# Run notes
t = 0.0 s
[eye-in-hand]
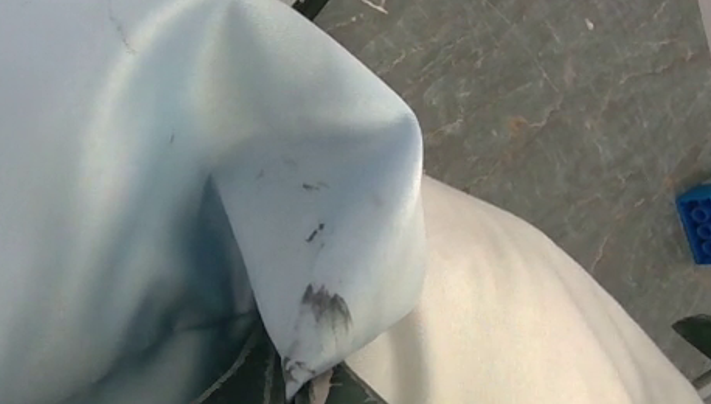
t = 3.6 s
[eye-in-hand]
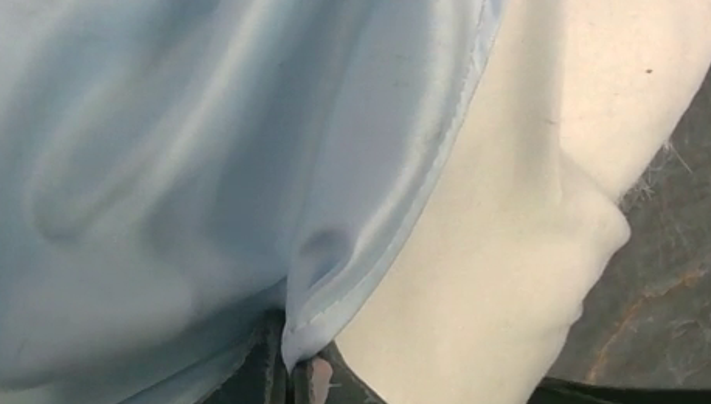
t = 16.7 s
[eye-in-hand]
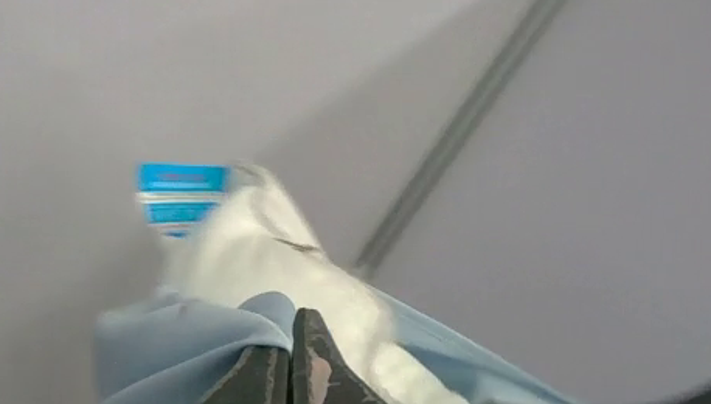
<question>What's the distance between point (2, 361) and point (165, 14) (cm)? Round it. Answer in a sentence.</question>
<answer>The 3D distance between point (2, 361) and point (165, 14) comes to 45 centimeters.</answer>
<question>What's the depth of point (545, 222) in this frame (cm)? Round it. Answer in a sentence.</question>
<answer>Looking through the camera, point (545, 222) is about 88 centimeters away.</answer>
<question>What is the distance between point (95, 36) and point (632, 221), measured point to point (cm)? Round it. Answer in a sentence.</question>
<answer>The actual distance between point (95, 36) and point (632, 221) is close to 62 centimeters.</answer>
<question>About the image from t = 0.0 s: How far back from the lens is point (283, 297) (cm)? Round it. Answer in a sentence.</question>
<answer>The camera sees point (283, 297) at a depth of 13 centimeters.</answer>
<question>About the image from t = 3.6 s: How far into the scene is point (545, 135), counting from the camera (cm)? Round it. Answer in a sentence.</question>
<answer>The range from the camera to point (545, 135) is 17 centimeters.</answer>
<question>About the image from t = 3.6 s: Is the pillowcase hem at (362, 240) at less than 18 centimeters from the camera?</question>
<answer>yes</answer>
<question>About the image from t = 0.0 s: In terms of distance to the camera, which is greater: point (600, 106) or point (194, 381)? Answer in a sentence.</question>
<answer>In terms of distance to the camera, between point (600, 106) and point (194, 381) the larger belongs to point (600, 106).</answer>
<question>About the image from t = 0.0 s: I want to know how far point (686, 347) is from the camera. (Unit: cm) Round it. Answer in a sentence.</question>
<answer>From where the picture was taken, point (686, 347) is about 61 centimeters away.</answer>
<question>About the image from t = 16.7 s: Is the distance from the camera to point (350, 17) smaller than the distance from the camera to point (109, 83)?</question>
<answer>no</answer>
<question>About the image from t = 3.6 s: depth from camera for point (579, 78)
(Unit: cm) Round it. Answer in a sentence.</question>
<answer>Looking through the camera, point (579, 78) is about 18 centimeters away.</answer>
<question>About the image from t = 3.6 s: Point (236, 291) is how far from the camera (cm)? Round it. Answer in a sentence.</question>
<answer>Point (236, 291) appears at a camera distance of 15 centimeters.</answer>
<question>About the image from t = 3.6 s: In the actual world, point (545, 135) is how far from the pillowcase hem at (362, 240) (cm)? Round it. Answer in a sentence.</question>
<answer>The 3D distance between point (545, 135) and the pillowcase hem at (362, 240) comes to 7 centimeters.</answer>
